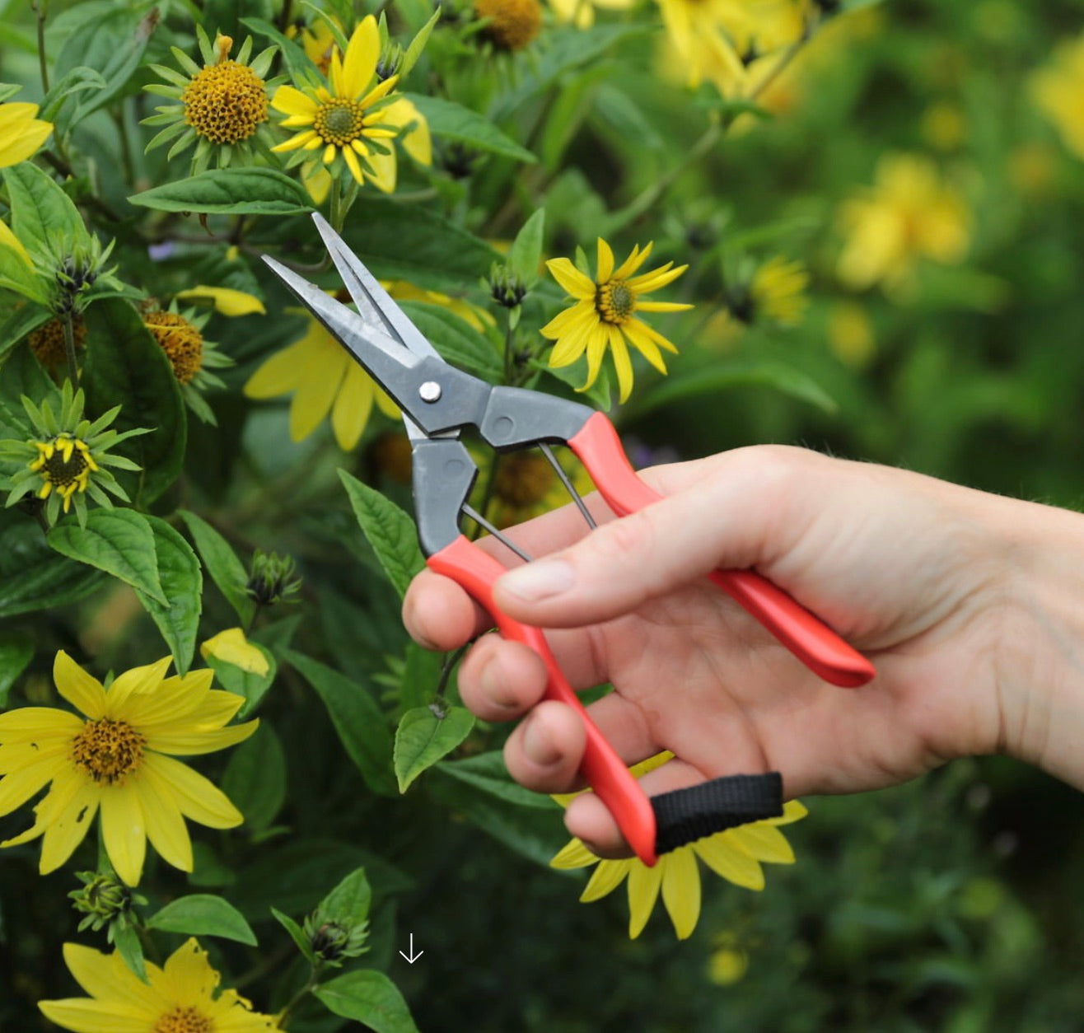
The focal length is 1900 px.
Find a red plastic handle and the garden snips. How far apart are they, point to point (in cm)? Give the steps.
Red plastic handle: pixel (556, 687), depth ≈ 49.9 cm
Garden snips: pixel (476, 567), depth ≈ 50.2 cm
Gap across the image ≈ 3.8 cm
Depth gap = 50.2 − 49.9 = 0.3 cm
Straight-line distance = √(gap across the image² + depth gap²) = √(3.8² + 0.3²) = 3.8 cm
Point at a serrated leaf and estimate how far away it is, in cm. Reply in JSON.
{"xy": [136, 394], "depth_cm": 50.3}
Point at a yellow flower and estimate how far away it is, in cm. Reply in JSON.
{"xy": [682, 867], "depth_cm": 55.6}
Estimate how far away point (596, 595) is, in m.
0.480
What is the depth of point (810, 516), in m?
0.520
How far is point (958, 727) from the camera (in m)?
0.561
